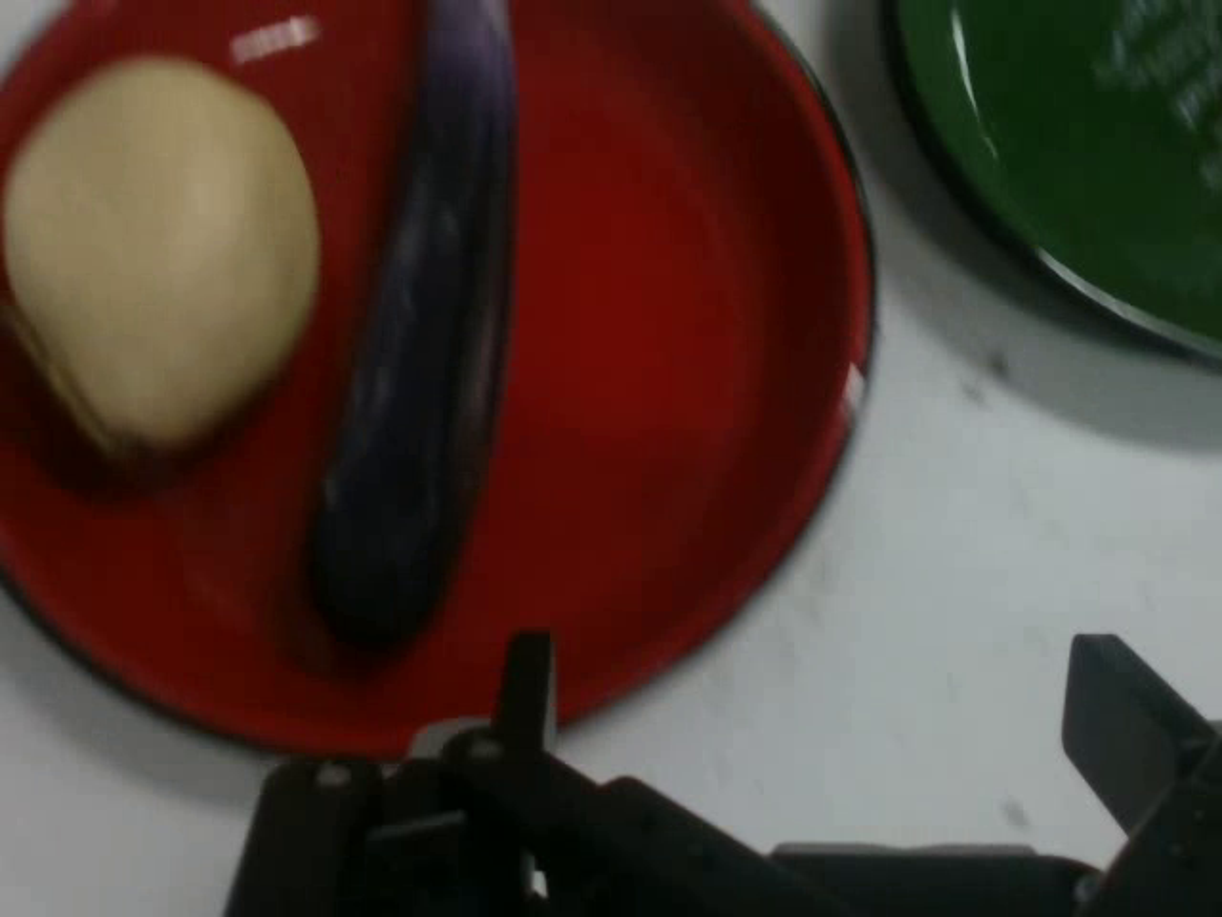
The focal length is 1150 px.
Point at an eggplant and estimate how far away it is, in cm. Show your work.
Position in the image: (422, 344)
Edges: (368, 311), (506, 342)
Apparent size = sqrt((506 - 368)^2 + (342 - 311)^2) = 141 px
Real size ≈ 3.7 cm
Distance = focal length * real size / apparent size = 1150 * 3.7 / 141 = 30.2 cm
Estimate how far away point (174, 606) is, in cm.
29.7
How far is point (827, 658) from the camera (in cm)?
30.6
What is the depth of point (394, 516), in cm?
28.1
